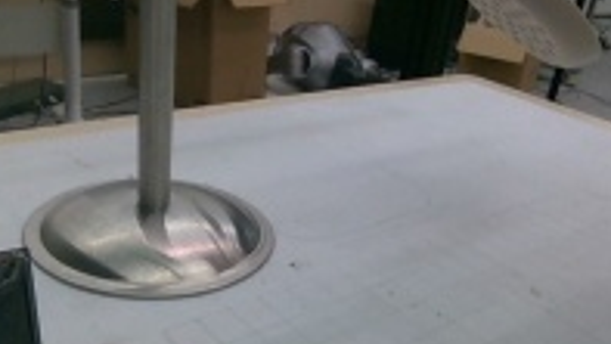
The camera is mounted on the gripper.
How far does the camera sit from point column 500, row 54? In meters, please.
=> 2.65 m.
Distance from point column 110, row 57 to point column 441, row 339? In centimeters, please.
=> 252 cm.
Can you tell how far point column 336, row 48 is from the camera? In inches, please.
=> 106 in.
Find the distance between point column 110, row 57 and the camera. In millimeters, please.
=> 2663 mm.
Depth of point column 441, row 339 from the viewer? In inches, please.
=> 14 in.
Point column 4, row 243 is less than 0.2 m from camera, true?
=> No.
